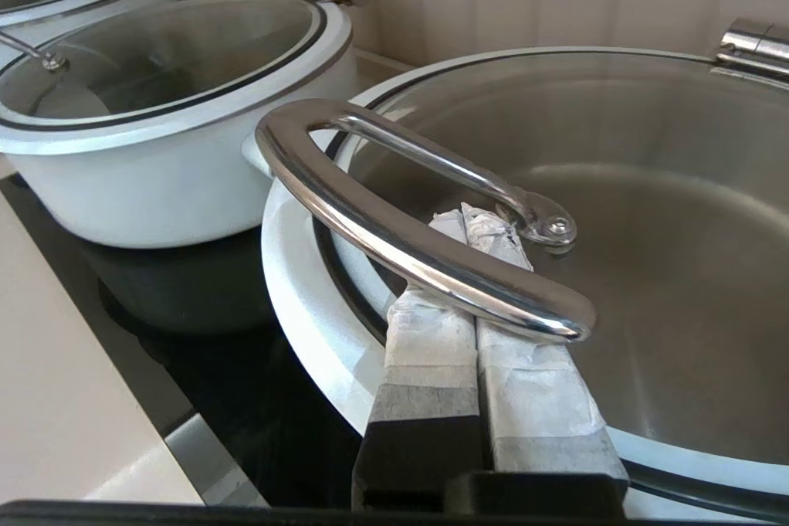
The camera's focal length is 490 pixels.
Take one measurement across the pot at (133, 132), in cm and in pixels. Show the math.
Real span ≈ 27.5 cm
Endpoints: (9, 160), (356, 84)
Apparent span = √((356 − 9)² + (160 − 84)²) = 355 px
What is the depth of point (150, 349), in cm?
33.2
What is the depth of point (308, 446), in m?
0.268
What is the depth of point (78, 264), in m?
0.408
